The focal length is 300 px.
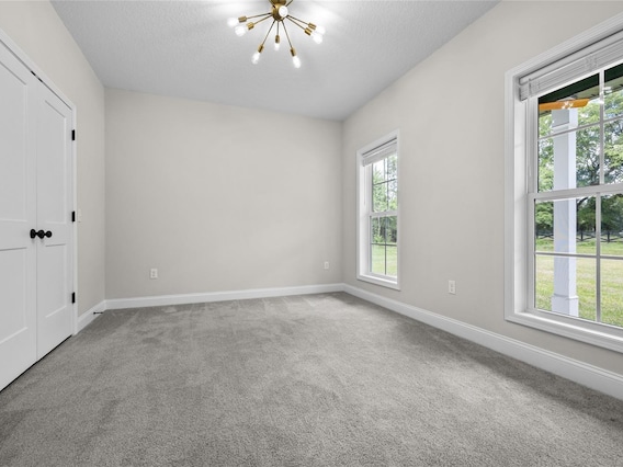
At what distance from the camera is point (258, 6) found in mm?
2418

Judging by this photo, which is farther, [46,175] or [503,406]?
[46,175]

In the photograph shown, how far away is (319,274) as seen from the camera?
15.7ft

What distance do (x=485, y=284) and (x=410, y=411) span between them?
1415 mm

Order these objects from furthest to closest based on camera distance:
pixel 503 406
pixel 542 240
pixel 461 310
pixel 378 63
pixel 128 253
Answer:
pixel 128 253 > pixel 378 63 > pixel 461 310 > pixel 542 240 > pixel 503 406

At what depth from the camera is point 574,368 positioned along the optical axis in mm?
1893

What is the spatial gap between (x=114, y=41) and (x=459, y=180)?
3.44 meters

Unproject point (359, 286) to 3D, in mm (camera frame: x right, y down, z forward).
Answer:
(692, 773, 4436)

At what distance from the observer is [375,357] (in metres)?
2.27

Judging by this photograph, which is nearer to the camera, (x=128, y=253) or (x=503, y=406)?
(x=503, y=406)

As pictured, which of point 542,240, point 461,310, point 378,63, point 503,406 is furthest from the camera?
point 378,63

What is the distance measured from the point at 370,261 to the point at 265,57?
2.91 meters

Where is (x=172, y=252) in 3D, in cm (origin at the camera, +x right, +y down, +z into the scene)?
(-183, 25, 402)

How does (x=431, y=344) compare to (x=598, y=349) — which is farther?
(x=431, y=344)

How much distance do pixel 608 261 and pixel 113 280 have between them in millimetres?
4681

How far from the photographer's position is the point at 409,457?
1.24 metres

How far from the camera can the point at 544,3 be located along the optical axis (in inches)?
81.1

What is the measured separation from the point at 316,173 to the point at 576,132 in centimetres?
325

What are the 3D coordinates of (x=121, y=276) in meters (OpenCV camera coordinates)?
(-2.37, 0.54, 3.79)

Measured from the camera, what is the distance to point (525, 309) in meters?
2.28

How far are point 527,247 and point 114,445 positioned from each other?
278cm

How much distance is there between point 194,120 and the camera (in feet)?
13.5

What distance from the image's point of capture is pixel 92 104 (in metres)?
3.35
